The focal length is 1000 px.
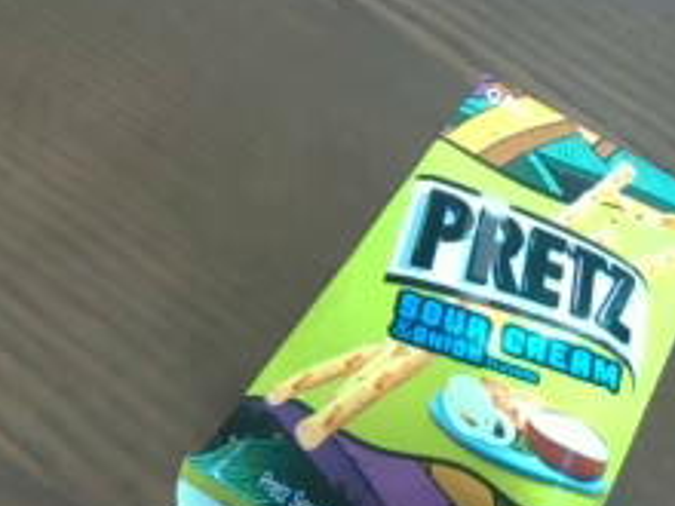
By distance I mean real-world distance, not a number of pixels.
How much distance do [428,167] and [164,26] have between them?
0.104 meters

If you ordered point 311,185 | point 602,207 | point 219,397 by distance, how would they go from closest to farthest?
point 219,397 < point 602,207 < point 311,185

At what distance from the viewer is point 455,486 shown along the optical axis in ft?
0.633

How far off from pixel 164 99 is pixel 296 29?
0.055 meters

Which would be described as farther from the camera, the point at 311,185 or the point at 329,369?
the point at 311,185

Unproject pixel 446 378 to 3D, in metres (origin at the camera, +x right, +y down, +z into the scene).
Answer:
(0.023, 0.027, 0.208)

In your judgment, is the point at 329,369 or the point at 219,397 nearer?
the point at 329,369

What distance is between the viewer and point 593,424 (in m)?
0.209

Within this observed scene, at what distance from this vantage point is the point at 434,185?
0.247 metres

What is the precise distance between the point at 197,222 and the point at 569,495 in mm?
120

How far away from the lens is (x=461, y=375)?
0.685ft

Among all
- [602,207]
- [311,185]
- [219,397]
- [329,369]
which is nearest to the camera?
[329,369]

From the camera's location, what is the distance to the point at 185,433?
0.736ft

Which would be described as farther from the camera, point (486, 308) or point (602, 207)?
point (602, 207)

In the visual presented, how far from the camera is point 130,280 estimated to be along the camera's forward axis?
9.72 inches

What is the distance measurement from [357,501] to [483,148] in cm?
10.9

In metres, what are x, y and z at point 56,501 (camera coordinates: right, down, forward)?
(-0.058, 0.052, 0.209)

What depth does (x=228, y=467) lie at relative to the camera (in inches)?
7.54

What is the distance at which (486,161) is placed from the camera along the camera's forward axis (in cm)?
25.8

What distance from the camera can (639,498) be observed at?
0.237 meters

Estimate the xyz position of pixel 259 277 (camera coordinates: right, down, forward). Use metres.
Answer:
(-0.019, 0.007, 0.256)

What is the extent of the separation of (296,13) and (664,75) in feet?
0.425

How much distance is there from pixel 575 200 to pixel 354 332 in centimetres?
7.7
